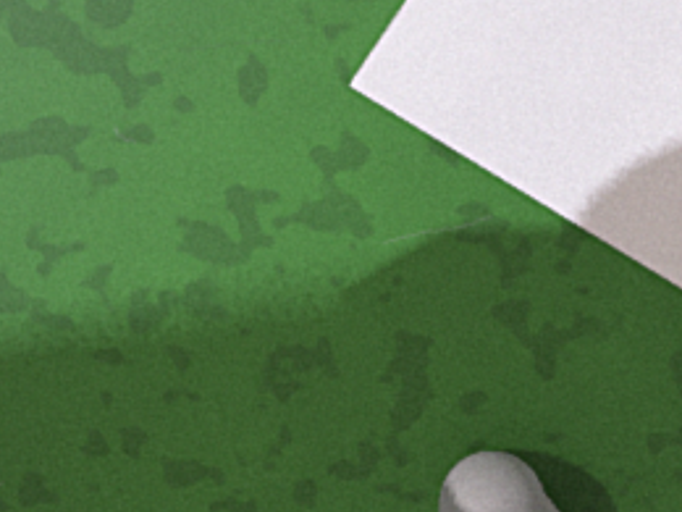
**Question:** What's the distance from my viewpoint to the surface at [588, 116]? Answer in a sentence.
**Answer:** The depth of the surface at [588, 116] is 17.2cm.

**Question:** Using depth, how far is the surface at [121, 216] from the surface at [358, 169]? Answer in a sentence.
**Answer:** distance from the surface at [121, 216] to the surface at [358, 169] is roughly 4.1cm

**Question:** Which is nearest the camera out of the surface at [129, 442] and the surface at [358, 169]? Answer in a sentence.
**Answer:** In the comparison between the surface at [129, 442] and the surface at [358, 169], the closer to the camera is the surface at [358, 169].

**Question:** How far is the surface at [216, 59] from where the picture was taken? Answer in a sentence.
**Answer:** Measured from the camera, the surface at [216, 59] is 17.3cm away.

**Question:** Report the depth value at the surface at [121, 216]. Answer in a sentence.
**Answer:** The surface at [121, 216] lies at roughly 18.8cm from the camera.

**Question:** Measure the surface at [129, 442] to the surface at [216, 59], straight line. Answer in a sentence.
**Answer:** From the surface at [129, 442] to the surface at [216, 59] it is 7.8cm.

